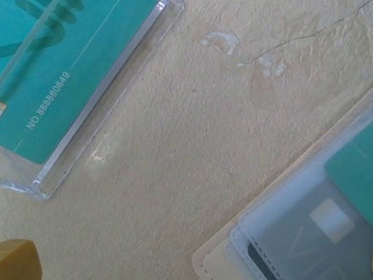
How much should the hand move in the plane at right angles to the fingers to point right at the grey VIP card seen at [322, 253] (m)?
Right 0.036m, down 0.008m.
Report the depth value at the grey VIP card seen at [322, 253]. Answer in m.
0.102m.
